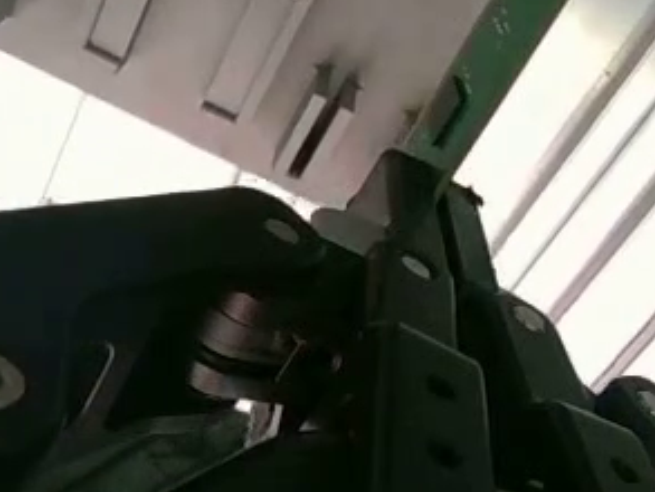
### How long would a straight line from pixel [372, 220] to pixel [52, 428] be, in centimetres? Roughly is fine.
about 8 cm

### Could you estimate how far pixel [372, 220] is from the camera, in centimetres? Roughly is fine.
about 15 cm

### What's the range from the camera to pixel [450, 484], in centimetres? Roughly is fine.
about 8 cm

### Pixel [14, 43] and pixel [354, 365]: distance, in centimetres? Roughly is fine.
about 25 cm

### What's the length of the vector from pixel [450, 484] to pixel [475, 379], in centimetres? Roughly is fine.
about 2 cm

### Is pixel [14, 43] located more distant from the camera compared to pixel [296, 479]? Yes or no?
yes

### Are the camera and pixel [475, 379] separated by more than 6 cm? Yes or no?
yes

### Report the depth value at pixel [52, 428]. Measure in centimetres. Roughly is fine.
about 7 cm

